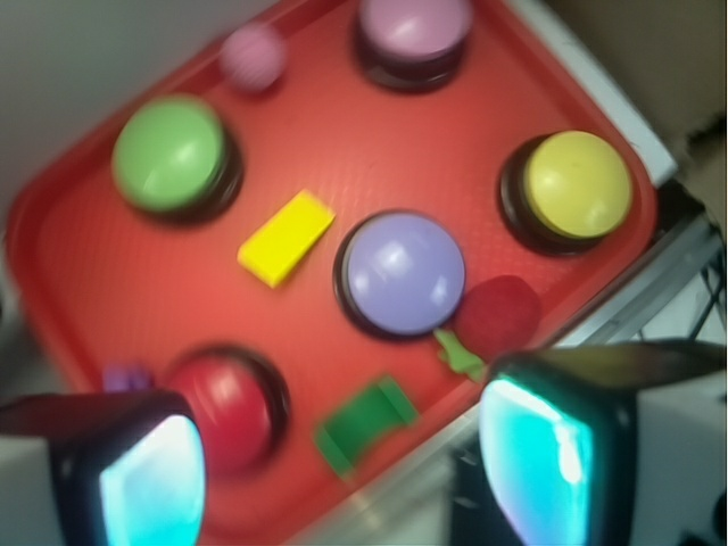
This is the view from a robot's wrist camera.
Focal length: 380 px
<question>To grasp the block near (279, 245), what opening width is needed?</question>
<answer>3.3 centimetres</answer>
